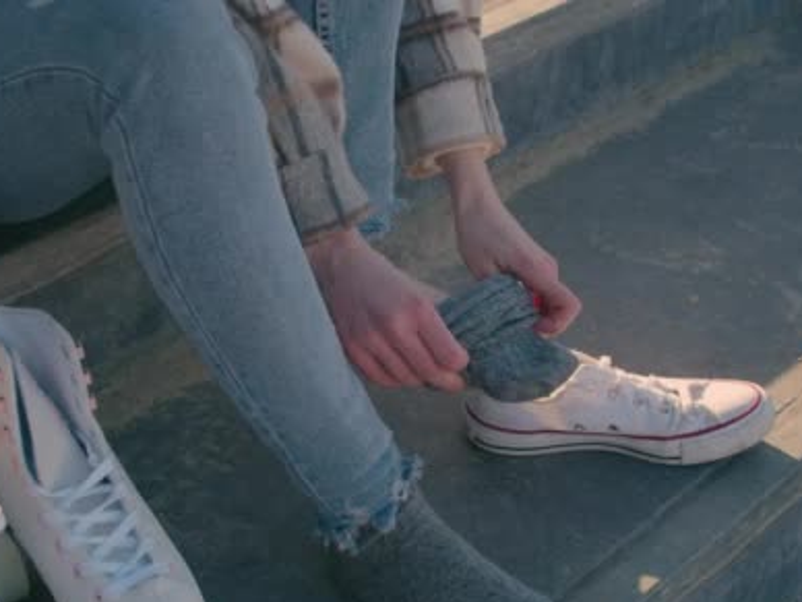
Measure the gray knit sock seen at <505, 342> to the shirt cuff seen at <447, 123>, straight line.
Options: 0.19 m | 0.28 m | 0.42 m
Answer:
0.19 m
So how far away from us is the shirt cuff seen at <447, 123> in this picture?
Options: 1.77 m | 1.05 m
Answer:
1.77 m
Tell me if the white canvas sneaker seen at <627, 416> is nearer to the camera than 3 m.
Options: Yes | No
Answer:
Yes
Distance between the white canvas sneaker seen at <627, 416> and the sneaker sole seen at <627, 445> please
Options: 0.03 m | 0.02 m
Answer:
0.03 m
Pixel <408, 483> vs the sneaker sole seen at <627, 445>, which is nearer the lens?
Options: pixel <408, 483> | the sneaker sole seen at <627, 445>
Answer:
pixel <408, 483>
